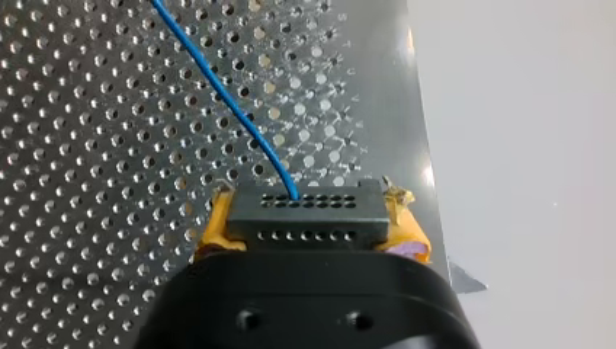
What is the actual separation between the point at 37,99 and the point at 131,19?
0.097 m

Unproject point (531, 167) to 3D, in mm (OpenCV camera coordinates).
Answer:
(191, -16, 380)

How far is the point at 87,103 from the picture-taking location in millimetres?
345

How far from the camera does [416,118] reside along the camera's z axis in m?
0.348

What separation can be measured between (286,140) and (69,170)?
0.173 m

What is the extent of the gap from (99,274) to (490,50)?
363 millimetres

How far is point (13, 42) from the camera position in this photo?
342 mm

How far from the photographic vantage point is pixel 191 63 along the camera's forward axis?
33.9 centimetres

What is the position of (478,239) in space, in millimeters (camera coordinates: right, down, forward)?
(146, 45, 379)

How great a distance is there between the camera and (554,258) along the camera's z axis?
389 mm

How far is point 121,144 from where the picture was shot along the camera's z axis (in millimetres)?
344

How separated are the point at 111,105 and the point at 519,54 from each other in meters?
0.334

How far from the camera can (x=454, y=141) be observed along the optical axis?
0.373 metres

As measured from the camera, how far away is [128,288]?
34.8cm
